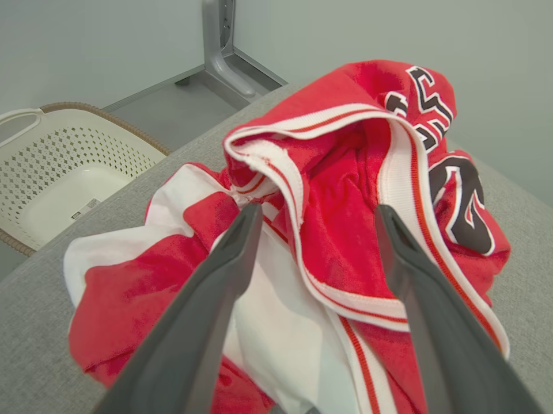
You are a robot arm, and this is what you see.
Query: I need to know which of the surface at [445, 42] and the surface at [101, 378] is farther from the camera. Answer in a sentence.
Result: The surface at [445, 42] is more distant.
Query: I need to know which of the surface at [449, 217] and the surface at [41, 28] is farther from the camera. Answer in a sentence.
Result: The surface at [41, 28] is more distant.
Query: I need to know which of the surface at [473, 62] and the surface at [346, 176] is farther from the camera. Answer in a sentence.
Result: The surface at [473, 62] is more distant.
Query: Say the depth of the surface at [4, 193]. Report lengths in centimetres. Tell me briefly.
Result: 49 cm, roughly.
Query: What is the Euclidean distance between the surface at [346, 176] and the surface at [473, 62] in centimetres? Tell me briefly.
Result: approx 53 cm
Query: Estimate the real-world distance between the surface at [4, 193] and the surface at [449, 217]. Report lengths in centimetres. Tell me briefly.
Result: About 64 cm, straight-line.
Query: what is distance between the surface at [445, 42] and the surface at [101, 378]
Report lengths in centimetres. Answer in a sentence.
Result: I'd say 65 cm.
